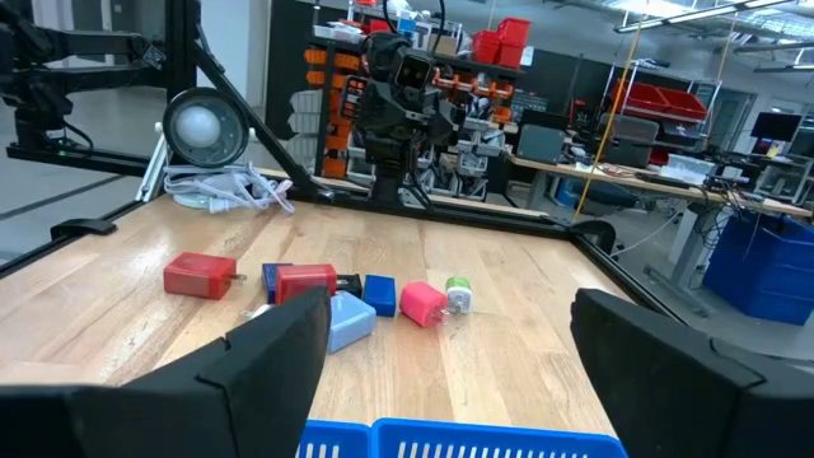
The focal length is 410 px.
- For alignment with the dark blue block at (379, 285), is a left correction of the hand required?
- Yes.
- To get my fingers lined up with the red block at (199, 274), which way and how far do I move sideways?
- 219 mm to the left.
- How much further along its pointing direction must the tool tip go to reach the level of the dark blue block at (379, 285)?
- 317 mm.
- Teleop check — nudging the hand 610 mm forward, would it still be short of the red block at (199, 274)?
- No.
